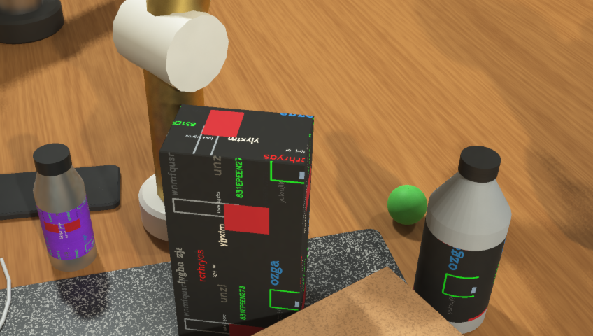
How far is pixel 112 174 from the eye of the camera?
77.1cm

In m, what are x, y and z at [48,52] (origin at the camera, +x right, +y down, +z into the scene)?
(-0.343, -0.159, 1.000)

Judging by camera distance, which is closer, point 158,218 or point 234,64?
point 158,218

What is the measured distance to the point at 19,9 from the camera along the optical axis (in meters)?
1.011

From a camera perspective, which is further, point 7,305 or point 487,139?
point 487,139

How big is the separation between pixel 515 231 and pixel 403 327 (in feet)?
0.758

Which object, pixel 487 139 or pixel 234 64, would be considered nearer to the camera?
pixel 487 139

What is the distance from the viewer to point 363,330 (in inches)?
21.58

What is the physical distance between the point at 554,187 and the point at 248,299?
0.395m

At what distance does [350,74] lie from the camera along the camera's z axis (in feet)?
3.194

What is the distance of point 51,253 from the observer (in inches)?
25.88

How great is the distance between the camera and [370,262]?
0.684m

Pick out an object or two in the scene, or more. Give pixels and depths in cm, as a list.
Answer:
- ball [407, 204]: 70.5 cm
- bottle [463, 240]: 55.4 cm
- box [237, 217]: 51.6 cm

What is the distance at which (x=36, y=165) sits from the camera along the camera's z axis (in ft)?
1.988

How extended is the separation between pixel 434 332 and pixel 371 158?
0.304m

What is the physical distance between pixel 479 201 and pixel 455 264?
0.186ft

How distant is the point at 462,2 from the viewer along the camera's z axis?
117.2 cm

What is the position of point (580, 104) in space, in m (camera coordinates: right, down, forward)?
(0.364, -0.081, 0.926)
